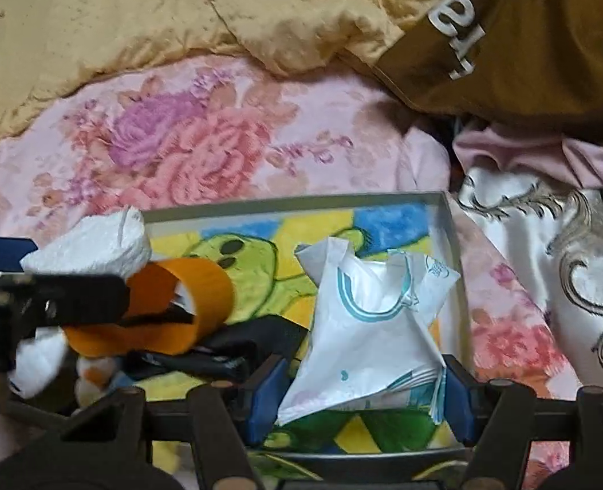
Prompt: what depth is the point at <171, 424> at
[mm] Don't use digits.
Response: Eighty-six millimetres.

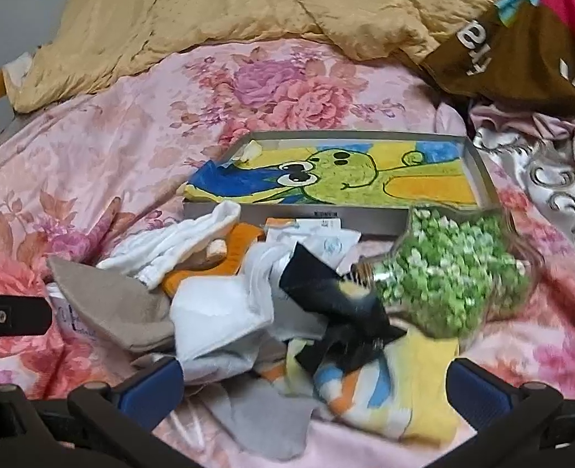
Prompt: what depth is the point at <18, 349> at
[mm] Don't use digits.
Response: Two hundred seventy-six millimetres.

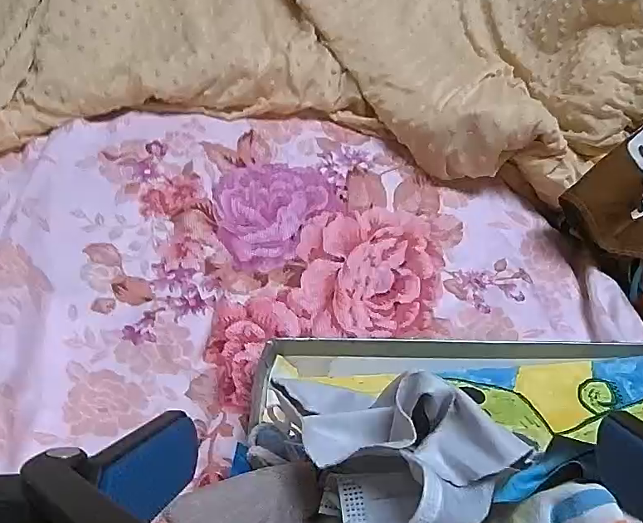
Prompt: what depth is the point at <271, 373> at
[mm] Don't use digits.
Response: Four hundred forty-four millimetres.

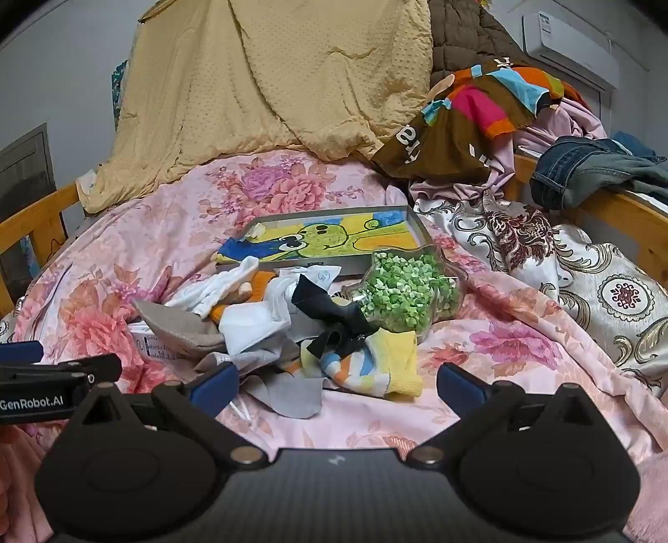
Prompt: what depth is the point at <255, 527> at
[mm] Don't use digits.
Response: Thirty-six millimetres.

